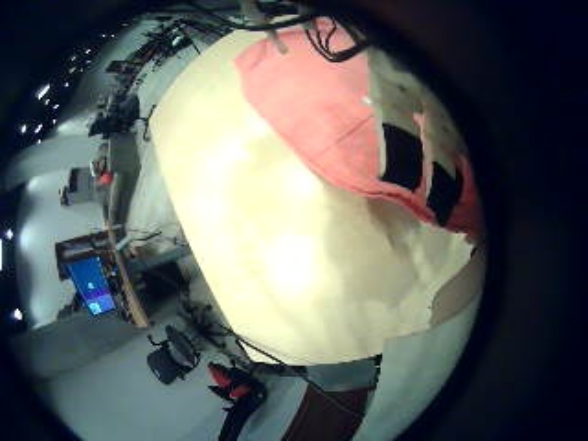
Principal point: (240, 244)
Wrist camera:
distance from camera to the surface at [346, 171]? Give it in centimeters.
8.8 cm
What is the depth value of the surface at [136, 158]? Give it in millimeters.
1891 mm
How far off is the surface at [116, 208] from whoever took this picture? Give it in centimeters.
256.9 cm
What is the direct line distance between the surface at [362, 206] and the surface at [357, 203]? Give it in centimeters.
0.7 cm
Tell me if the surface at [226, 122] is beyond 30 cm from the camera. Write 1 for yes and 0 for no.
0
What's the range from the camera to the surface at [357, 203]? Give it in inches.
4.4 in
